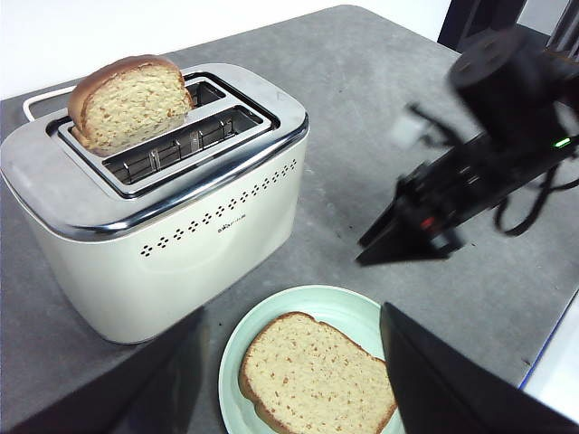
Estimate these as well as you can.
Which has more distance from the camera: pixel (x=547, y=133) or the plate located at (x=334, y=307)?
plate located at (x=334, y=307)
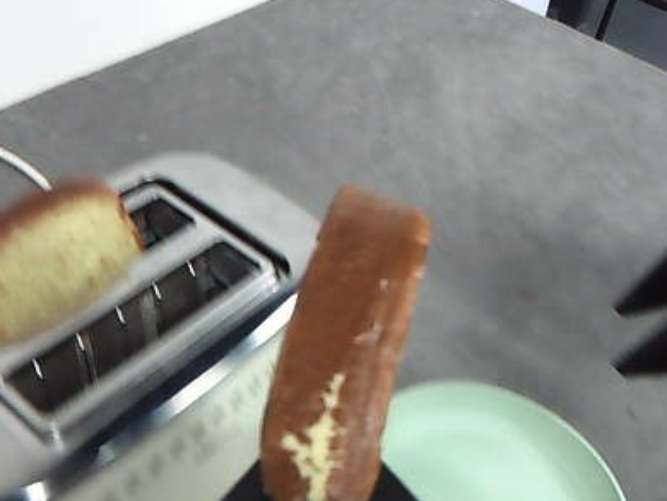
Which has more distance from the camera: pixel (x=503, y=324) or pixel (x=306, y=483)?
pixel (x=503, y=324)
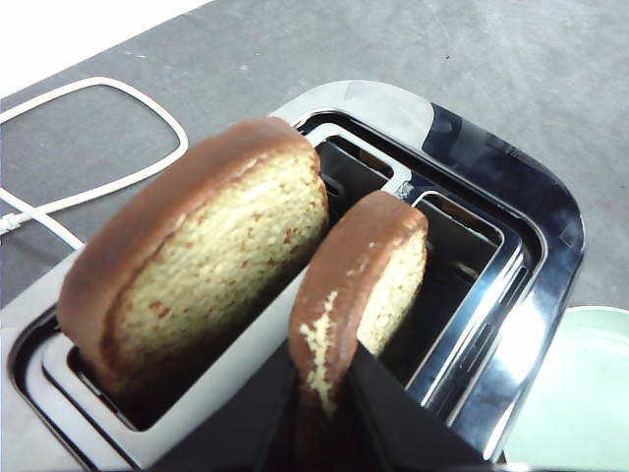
Which has more distance from the camera: the toaster located at (x=531, y=237) or pixel (x=29, y=151)?
pixel (x=29, y=151)
